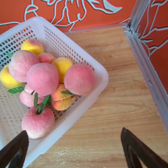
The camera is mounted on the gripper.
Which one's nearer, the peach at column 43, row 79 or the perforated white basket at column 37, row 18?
The peach
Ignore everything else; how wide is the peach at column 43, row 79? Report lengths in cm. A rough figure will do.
7 centimetres
